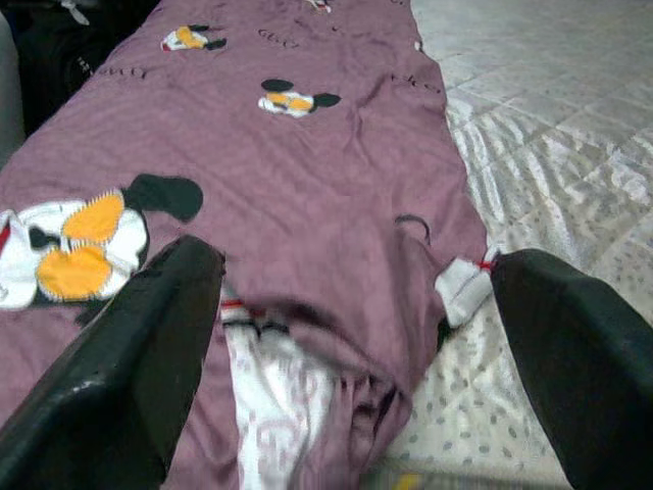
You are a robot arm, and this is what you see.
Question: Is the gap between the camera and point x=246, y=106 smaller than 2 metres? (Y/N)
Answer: Y

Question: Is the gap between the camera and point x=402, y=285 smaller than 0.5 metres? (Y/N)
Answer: Y

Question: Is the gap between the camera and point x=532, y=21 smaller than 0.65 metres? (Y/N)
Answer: N

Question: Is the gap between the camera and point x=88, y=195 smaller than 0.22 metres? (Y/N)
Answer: N

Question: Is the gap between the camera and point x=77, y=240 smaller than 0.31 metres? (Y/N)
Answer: N

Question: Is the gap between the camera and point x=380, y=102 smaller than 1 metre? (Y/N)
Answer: Y

